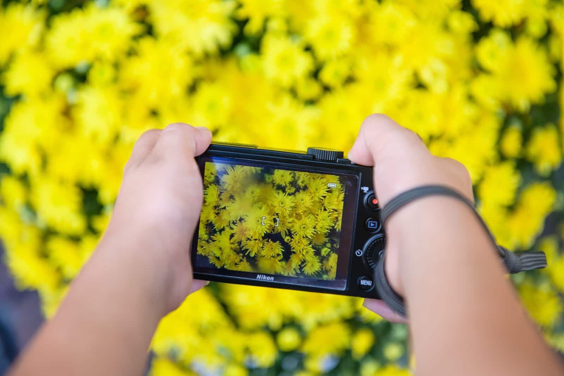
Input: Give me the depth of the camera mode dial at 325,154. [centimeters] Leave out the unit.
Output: 28.7
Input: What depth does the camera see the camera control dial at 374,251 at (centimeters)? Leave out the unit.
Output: 28.9
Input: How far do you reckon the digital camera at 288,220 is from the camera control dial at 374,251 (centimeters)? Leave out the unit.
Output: 5.1
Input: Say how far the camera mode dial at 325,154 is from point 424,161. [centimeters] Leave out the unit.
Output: 6.1
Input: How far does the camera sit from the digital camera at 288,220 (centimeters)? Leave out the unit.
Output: 28.8
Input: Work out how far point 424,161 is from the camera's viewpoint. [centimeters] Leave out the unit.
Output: 24.4
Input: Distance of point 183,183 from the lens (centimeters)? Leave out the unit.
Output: 25.8
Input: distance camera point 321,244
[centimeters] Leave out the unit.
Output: 29.0
